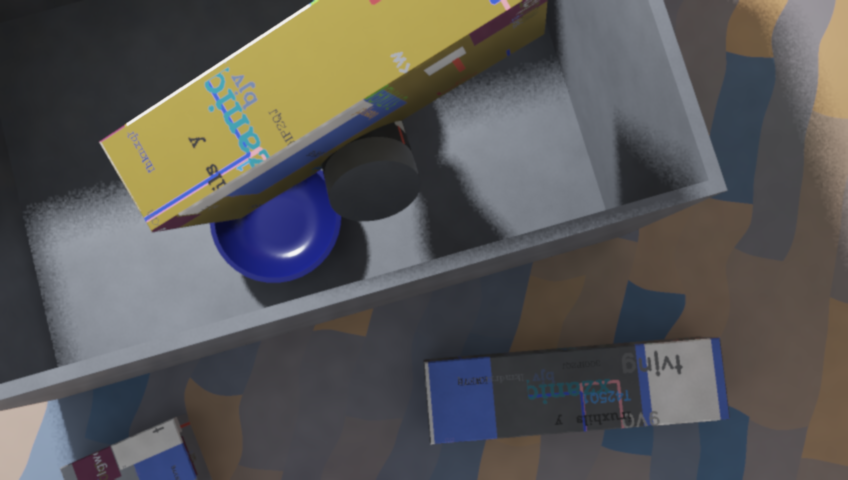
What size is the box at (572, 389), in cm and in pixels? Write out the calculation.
Actual size ≈ 17.7 cm
Edge pixels: (427, 401), (724, 377)
Size in the image = √((724 − 427)² + (401 − 377)²) = 298 px
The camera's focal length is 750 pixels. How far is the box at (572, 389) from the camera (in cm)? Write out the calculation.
Depth = focal length × actual size ÷ size in the image = 750 × 17.7 ÷ 298 = 44.5 cm
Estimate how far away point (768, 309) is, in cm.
48.5
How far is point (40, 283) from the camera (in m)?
0.48
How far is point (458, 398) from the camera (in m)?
0.44
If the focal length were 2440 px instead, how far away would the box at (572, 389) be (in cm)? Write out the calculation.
Depth = focal length × actual size ÷ size in the image = 2440 × 17.7 ÷ 298 = 144.9 cm
